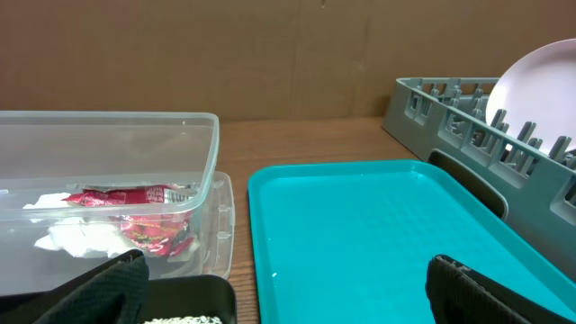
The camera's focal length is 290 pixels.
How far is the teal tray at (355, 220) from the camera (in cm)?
33.0
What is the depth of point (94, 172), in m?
0.378
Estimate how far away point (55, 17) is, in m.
0.461
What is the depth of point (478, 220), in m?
0.372
